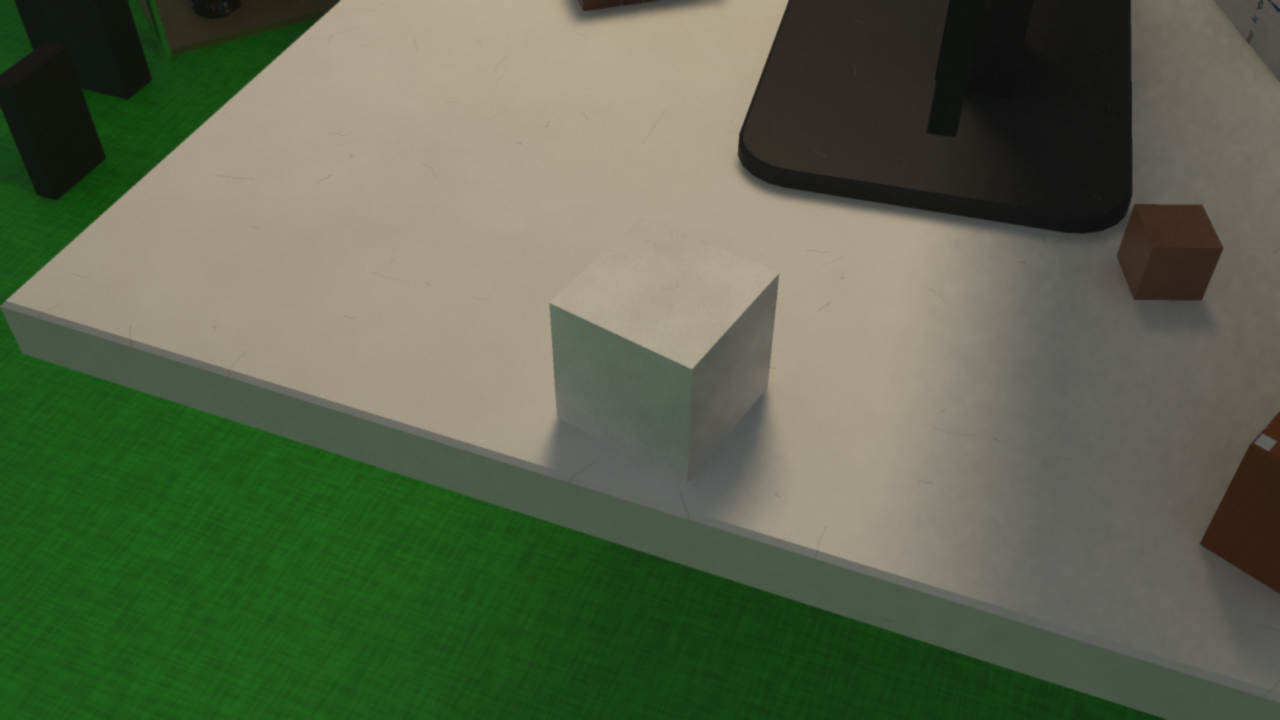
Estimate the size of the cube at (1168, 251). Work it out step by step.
Physical span ≈ 3.9 cm
Edge pixels: (1118, 251), (1221, 252)
Apparent span = √((1221 − 1118)² + (252 − 251)²) = 103 px
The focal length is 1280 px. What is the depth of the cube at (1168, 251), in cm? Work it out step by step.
Distance from the camera = focal length × physical span / apparent span = 1280 × 3.9 / 103 = 48.5 cm
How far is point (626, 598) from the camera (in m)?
1.477
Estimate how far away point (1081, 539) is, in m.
0.421
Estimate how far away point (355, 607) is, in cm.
146.8
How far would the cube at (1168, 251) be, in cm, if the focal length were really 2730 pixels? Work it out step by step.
Distance from the camera = focal length × physical span / apparent span = 2730 × 3.9 / 103 = 103.4 cm
